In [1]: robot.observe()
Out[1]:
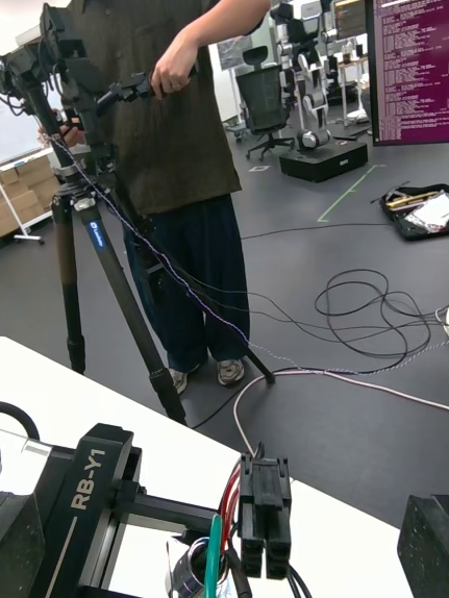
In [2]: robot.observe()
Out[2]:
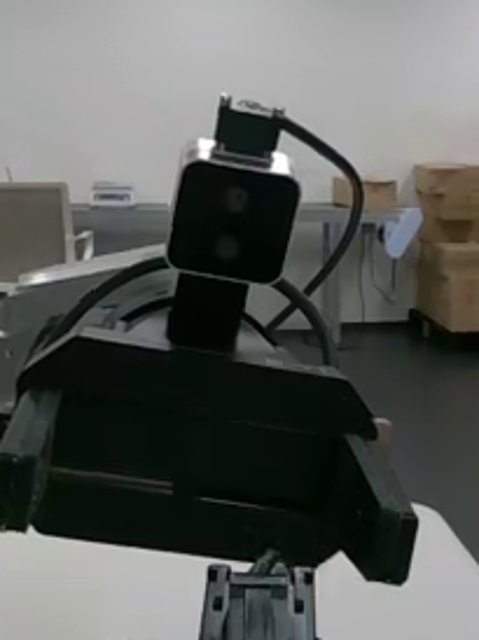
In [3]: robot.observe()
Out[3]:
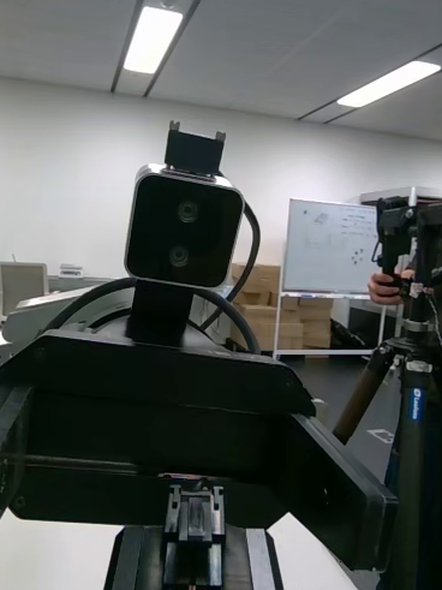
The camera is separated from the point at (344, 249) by 4.93 meters.
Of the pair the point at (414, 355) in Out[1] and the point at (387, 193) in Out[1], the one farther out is the point at (387, 193) in Out[1].
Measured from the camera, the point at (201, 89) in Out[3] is 4.78 meters away.
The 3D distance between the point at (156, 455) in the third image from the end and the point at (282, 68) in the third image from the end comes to 4.75 meters.
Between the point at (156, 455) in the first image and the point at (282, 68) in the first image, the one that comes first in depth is the point at (156, 455) in the first image.
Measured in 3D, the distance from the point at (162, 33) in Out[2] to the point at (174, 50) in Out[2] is 0.11 meters.
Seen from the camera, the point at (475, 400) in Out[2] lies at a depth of 4.30 meters.
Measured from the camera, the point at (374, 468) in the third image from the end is 1.32 meters away.
